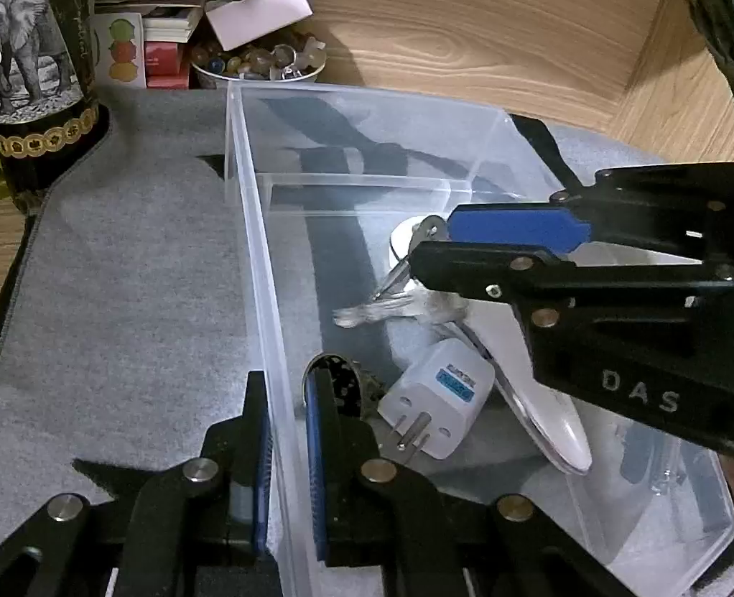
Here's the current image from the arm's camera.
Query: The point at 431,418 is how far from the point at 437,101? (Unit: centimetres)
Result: 16.7 cm.
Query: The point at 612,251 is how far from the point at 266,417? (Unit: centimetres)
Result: 18.3 cm.
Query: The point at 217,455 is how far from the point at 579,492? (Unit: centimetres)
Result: 18.2 cm.
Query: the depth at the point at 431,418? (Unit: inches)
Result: 6.2 in.
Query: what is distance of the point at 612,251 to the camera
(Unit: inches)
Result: 7.7 in.
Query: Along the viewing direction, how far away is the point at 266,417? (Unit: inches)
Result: 3.8 in.
